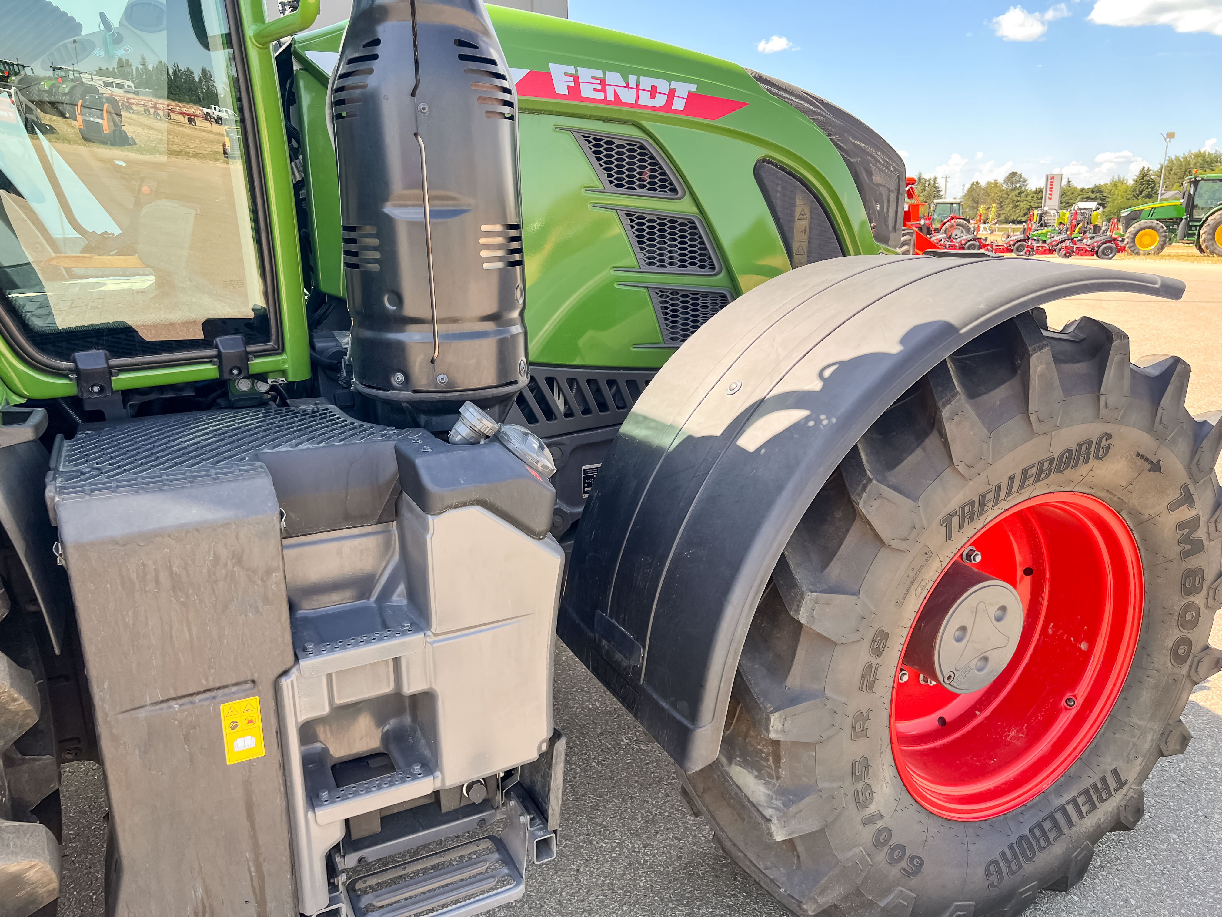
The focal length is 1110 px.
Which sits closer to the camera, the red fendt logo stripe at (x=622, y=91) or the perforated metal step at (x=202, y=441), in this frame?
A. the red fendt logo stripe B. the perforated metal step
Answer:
B
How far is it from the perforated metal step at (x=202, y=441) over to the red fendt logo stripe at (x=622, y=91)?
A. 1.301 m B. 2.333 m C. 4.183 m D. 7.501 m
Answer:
A
